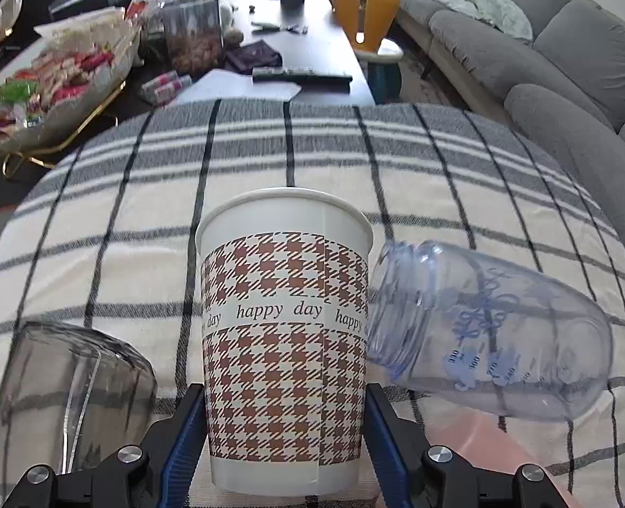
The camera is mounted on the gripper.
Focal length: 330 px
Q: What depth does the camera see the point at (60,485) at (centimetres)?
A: 5.0
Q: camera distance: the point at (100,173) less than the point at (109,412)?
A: No
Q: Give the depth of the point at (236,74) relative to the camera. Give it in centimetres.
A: 47.7
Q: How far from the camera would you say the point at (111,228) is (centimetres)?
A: 19.0
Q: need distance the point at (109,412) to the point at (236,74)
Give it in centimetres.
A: 52.1
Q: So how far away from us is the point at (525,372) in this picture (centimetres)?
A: 10.5
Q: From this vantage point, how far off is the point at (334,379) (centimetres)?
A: 9.0
